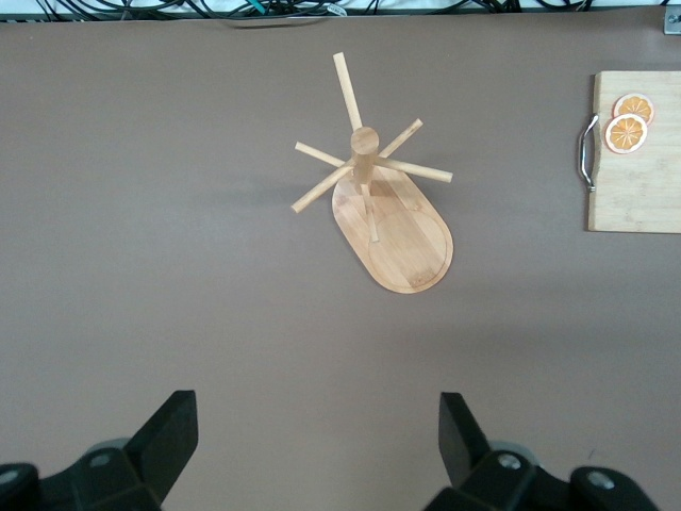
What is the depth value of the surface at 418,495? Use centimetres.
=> The surface at 418,495 sits 65.4 cm from the camera.
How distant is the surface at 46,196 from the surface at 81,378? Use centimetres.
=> A straight line from the surface at 81,378 to the surface at 46,196 would be 29.9 cm long.
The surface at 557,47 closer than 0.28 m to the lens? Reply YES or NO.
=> NO
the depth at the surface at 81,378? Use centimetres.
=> From the lens, the surface at 81,378 is about 66.3 cm away.
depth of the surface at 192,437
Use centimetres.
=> The range from the camera to the surface at 192,437 is 14.7 cm.
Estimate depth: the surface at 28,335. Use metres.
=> The camera sees the surface at 28,335 at a depth of 0.663 m.
